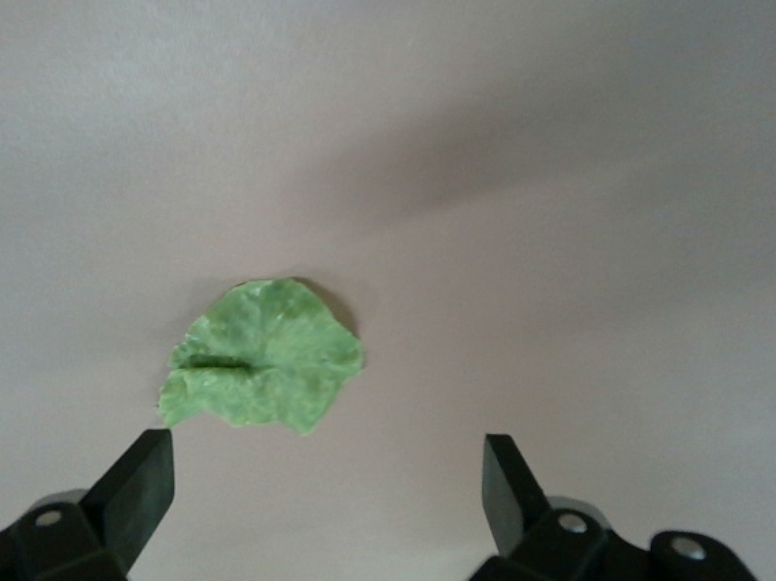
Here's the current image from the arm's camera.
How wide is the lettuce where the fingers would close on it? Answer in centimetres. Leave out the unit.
11.7
